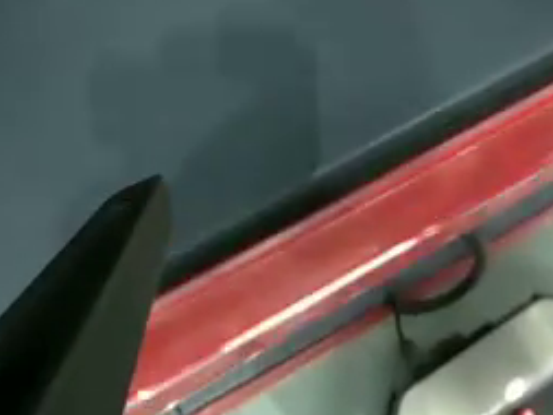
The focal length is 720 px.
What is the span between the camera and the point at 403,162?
0.730ft

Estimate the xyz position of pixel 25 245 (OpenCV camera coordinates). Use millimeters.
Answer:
(-70, 11, 219)

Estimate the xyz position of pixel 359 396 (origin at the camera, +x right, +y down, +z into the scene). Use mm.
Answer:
(128, 291, 1081)

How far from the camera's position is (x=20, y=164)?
0.224 meters

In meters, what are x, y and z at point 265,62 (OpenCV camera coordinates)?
(-0.002, -0.045, 0.228)

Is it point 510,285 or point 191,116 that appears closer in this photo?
point 191,116

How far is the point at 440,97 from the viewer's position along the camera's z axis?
223 mm

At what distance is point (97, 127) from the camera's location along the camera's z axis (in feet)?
0.741

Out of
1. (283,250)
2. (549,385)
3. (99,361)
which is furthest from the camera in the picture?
(549,385)

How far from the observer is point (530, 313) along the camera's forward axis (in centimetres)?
93.4

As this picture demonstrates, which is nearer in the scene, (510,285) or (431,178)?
(431,178)

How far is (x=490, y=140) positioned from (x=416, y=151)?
0.025 metres

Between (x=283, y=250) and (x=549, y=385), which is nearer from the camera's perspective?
(x=283, y=250)

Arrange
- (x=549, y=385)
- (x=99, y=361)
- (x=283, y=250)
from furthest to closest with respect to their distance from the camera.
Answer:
(x=549, y=385) > (x=283, y=250) > (x=99, y=361)

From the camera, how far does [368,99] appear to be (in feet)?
0.735

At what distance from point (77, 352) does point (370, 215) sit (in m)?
0.140

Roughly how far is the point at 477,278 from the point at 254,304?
2.826ft

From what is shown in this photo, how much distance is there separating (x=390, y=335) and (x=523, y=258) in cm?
24.0

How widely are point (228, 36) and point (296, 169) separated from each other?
48mm

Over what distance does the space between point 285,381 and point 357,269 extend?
87.9 centimetres

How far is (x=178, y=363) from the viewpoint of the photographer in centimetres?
22.8

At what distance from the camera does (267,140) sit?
223mm

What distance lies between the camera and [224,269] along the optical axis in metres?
0.215
